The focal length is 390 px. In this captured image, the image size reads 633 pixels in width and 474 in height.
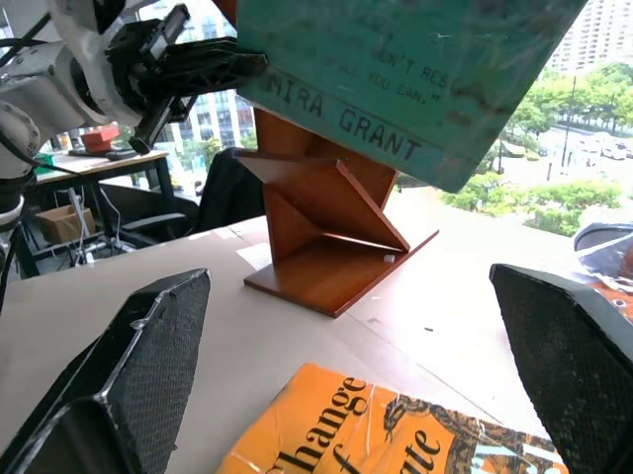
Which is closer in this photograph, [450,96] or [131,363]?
[131,363]

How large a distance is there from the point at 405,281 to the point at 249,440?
0.303 metres

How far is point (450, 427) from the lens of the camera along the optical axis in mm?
235

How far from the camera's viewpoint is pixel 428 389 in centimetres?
31.9

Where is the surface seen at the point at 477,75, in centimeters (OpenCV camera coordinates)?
(9.8, -9.5, 22.6)

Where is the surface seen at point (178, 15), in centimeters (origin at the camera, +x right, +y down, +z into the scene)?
(-9.4, -15.8, 27.2)

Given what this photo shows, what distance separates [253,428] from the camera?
0.814 feet

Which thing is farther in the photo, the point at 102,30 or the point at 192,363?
the point at 102,30

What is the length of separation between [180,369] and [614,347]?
79 millimetres

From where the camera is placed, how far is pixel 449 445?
0.224 meters

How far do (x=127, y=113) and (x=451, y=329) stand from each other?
1.140 feet

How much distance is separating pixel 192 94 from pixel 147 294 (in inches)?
9.14

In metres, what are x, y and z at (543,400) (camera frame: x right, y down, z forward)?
(0.047, 0.033, 0.078)

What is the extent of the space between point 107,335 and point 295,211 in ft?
1.625

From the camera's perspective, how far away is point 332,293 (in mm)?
459

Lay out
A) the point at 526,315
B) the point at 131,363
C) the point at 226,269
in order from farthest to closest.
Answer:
the point at 226,269
the point at 526,315
the point at 131,363

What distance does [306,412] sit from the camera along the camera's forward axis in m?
0.255

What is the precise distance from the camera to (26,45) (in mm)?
303

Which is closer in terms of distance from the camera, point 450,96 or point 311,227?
point 450,96

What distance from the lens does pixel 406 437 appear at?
0.230 metres

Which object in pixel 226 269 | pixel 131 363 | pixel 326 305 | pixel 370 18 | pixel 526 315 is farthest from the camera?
pixel 226 269

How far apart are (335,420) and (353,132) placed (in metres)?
0.190

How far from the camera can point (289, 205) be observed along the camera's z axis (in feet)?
1.791
